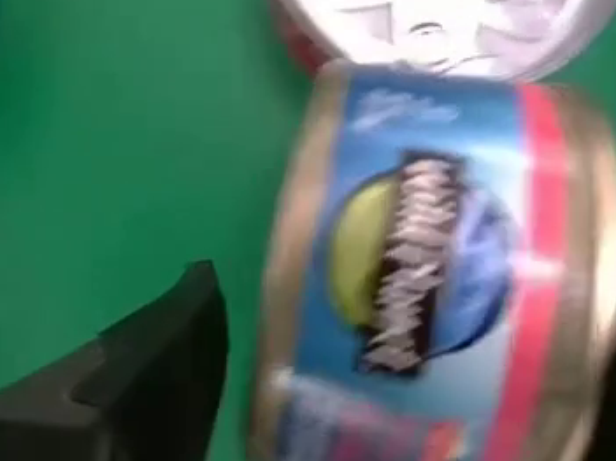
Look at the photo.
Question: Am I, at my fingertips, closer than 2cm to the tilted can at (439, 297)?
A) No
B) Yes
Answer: A) No

